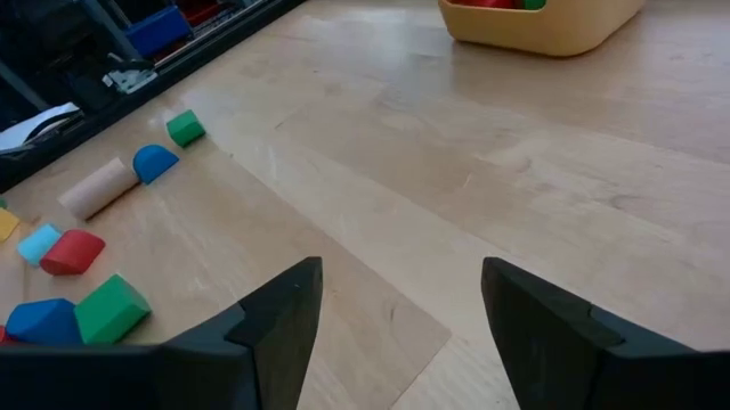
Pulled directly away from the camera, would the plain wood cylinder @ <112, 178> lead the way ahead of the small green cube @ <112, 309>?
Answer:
yes
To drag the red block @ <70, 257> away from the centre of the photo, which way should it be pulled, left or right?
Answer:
left
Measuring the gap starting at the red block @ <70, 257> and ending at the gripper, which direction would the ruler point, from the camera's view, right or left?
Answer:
right
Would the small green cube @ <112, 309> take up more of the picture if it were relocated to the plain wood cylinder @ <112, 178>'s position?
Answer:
no
